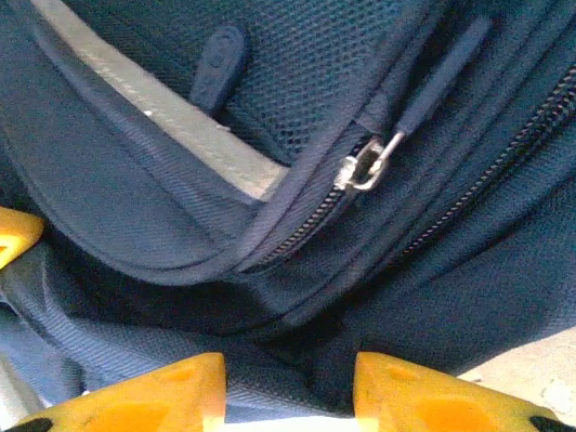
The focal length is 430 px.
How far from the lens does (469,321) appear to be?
0.083 metres

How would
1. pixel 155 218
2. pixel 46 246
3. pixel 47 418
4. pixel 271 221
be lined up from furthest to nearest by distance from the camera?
pixel 46 246, pixel 155 218, pixel 271 221, pixel 47 418

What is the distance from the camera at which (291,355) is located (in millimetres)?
103

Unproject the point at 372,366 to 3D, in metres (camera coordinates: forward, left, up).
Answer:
(0.083, -0.017, -0.029)

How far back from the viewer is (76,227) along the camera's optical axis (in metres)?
0.121

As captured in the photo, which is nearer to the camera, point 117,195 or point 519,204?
point 519,204

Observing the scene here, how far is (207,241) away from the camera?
98mm

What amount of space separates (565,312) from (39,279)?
0.460 feet

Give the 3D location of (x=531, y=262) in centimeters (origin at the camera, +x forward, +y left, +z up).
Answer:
(7.9, -4.5, -0.9)

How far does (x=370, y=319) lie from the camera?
9.4cm

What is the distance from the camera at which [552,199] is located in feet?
0.265

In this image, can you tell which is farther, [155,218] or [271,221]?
[155,218]

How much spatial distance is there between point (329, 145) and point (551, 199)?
0.044m

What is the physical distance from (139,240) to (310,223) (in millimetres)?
48

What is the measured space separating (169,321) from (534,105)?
0.326 feet

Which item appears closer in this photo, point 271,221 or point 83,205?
point 271,221

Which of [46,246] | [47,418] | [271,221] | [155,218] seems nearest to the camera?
[47,418]

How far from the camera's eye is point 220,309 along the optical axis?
108 millimetres

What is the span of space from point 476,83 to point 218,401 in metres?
0.075

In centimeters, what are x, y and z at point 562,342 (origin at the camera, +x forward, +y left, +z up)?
(11.1, -7.2, -3.3)

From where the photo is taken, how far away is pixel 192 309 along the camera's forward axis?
0.369 ft

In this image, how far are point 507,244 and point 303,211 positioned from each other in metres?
0.040

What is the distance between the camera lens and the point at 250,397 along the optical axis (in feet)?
0.292
